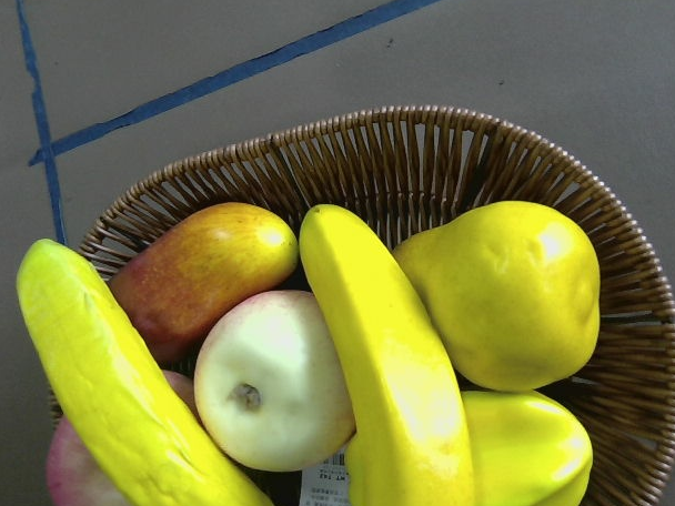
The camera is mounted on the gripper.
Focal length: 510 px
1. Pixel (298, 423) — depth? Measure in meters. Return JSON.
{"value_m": 0.21}
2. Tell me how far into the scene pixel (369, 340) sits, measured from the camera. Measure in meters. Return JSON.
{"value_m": 0.19}
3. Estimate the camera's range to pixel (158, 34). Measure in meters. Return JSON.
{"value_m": 0.33}
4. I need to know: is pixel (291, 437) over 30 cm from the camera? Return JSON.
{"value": false}
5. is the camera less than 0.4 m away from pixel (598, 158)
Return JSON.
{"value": true}
